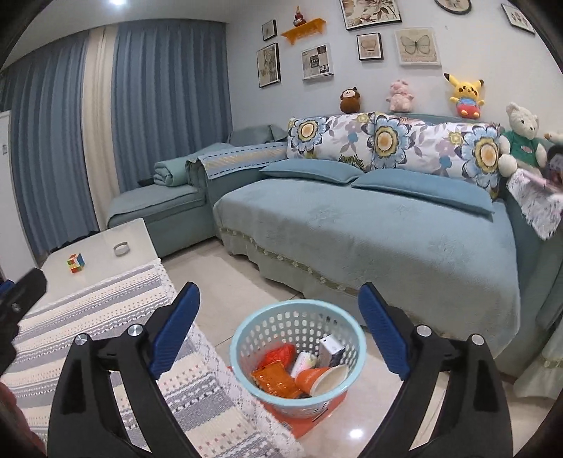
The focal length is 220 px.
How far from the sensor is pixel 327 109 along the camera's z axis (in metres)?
1.50

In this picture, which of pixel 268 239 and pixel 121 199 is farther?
pixel 121 199

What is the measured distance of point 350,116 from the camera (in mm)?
1155

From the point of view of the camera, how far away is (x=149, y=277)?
0.52 m

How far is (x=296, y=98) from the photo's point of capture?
5.491 feet

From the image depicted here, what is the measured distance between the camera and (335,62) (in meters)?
1.27

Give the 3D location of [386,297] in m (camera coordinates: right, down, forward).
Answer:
(0.332, 0.213, 0.605)

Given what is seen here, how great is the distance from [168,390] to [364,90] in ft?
5.72

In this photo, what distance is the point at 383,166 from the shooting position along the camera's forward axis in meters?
1.03

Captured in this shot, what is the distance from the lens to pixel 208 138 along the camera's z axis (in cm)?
233.8

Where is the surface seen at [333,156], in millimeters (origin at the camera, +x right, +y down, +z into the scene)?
(310, -432, 1226)

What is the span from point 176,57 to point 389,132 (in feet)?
7.96

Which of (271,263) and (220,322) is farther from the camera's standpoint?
(271,263)

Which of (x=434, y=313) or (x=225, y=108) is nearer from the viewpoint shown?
(x=434, y=313)

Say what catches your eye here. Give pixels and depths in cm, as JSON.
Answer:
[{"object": "orange wrapper", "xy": [276, 379], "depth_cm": 40.7}, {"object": "blue sofa", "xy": [387, 229], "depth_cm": 61.5}, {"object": "white coffee table", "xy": [102, 254], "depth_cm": 67.8}, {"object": "small white box", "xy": [331, 349], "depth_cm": 43.6}, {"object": "orange cup", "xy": [322, 379], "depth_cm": 35.4}, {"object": "small round ashtray", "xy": [121, 248], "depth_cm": 66.8}]

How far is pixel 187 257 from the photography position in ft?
4.65

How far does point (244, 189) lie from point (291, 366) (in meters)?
0.97

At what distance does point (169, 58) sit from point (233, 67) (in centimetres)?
82.1
